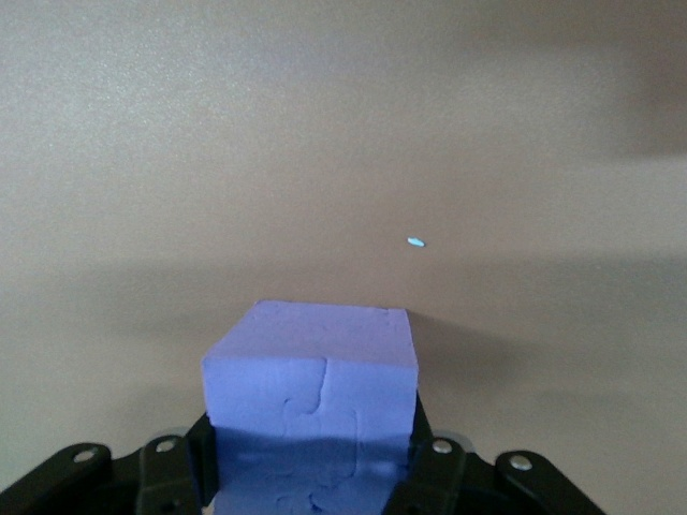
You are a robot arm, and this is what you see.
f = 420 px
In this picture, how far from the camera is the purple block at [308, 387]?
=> ~11.7 centimeters
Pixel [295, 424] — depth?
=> ~12.0 centimeters
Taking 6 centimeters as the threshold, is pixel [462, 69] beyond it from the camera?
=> yes
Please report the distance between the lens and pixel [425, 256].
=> ~16.0 centimeters
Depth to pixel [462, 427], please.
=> ~17.3 centimeters
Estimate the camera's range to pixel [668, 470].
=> ~17.0 centimeters
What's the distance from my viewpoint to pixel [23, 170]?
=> ~17.0 centimeters
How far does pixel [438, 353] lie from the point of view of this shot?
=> ~16.7 centimeters
